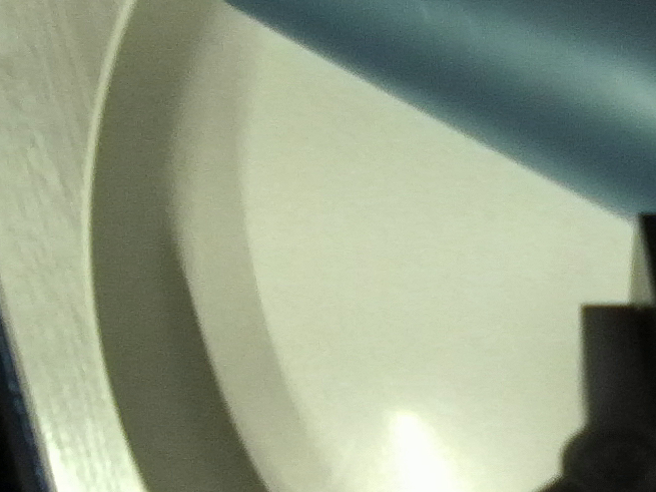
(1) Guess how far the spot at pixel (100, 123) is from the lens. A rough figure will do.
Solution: approximately 29cm
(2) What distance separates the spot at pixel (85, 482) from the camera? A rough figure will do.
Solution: approximately 33cm
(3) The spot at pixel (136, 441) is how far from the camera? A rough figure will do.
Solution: approximately 29cm
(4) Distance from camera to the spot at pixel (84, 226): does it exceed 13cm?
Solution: yep
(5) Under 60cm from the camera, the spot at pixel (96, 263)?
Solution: yep
